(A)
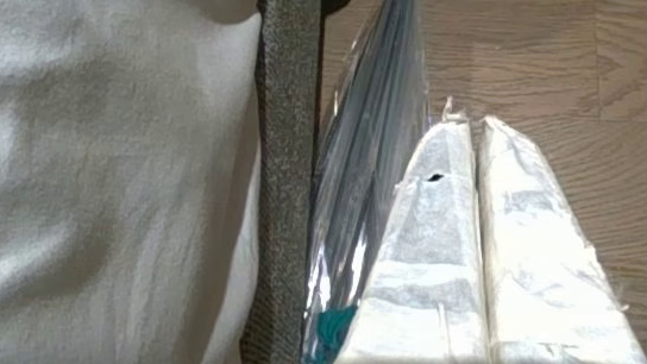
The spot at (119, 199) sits 21 cm from the camera.
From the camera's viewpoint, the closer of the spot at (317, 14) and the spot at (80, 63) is the spot at (80, 63).
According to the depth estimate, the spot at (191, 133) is 25 cm from the camera.
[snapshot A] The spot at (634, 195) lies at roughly 69 cm from the camera.
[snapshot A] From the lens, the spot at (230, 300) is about 31 cm away.
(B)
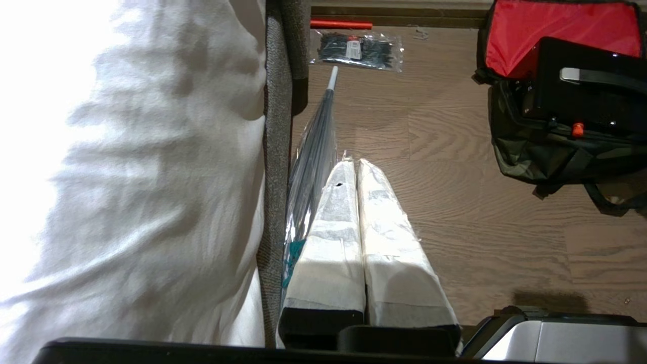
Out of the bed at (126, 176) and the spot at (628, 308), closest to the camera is the bed at (126, 176).
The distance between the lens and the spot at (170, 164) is 18 cm.
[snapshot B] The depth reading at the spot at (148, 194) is 16 cm.
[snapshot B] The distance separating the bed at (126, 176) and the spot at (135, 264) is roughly 4 cm.
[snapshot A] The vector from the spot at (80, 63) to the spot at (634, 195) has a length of 60 cm.
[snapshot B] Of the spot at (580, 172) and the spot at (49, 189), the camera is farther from the spot at (580, 172).
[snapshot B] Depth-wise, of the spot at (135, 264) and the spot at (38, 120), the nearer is the spot at (38, 120).
